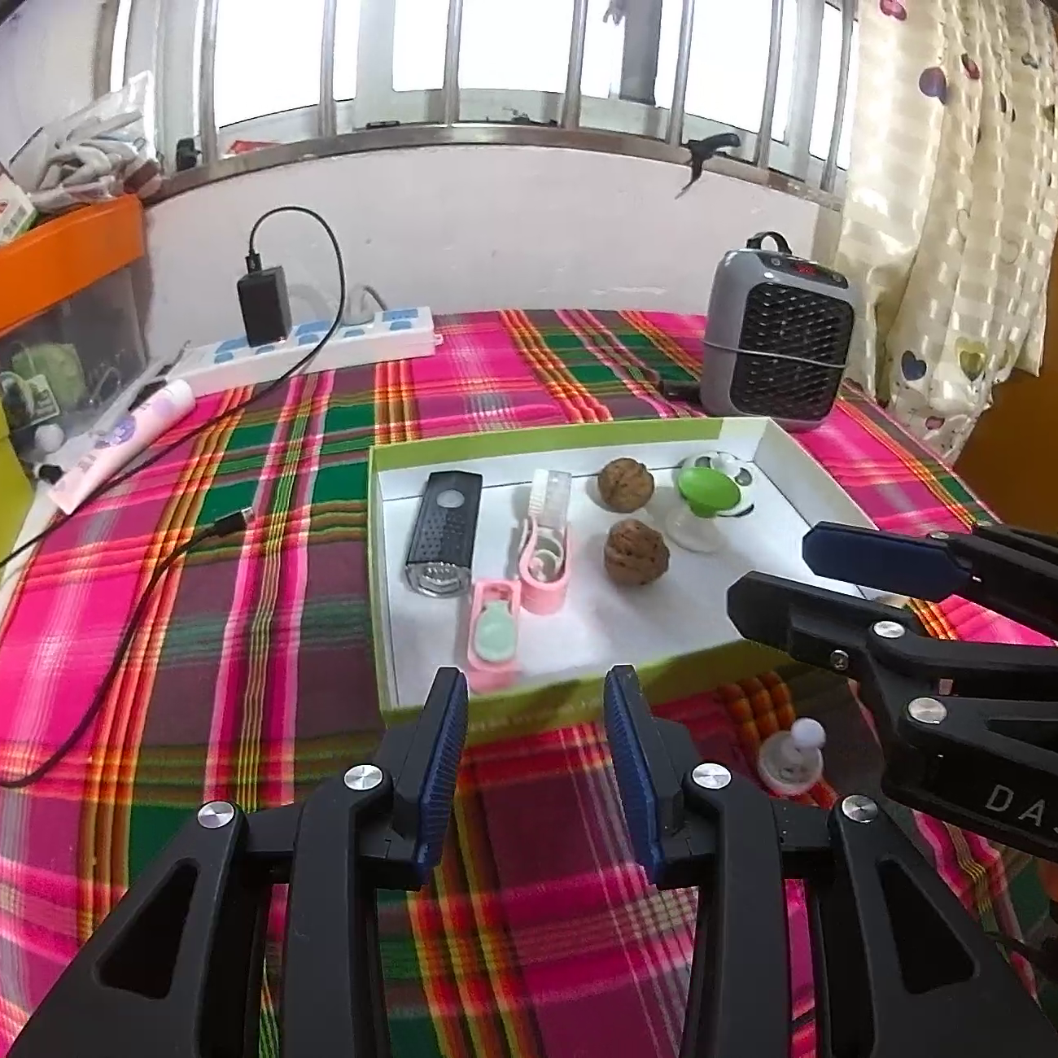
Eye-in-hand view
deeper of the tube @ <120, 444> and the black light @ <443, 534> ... the tube
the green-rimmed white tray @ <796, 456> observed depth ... 268 millimeters
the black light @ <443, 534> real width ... 28 millimeters
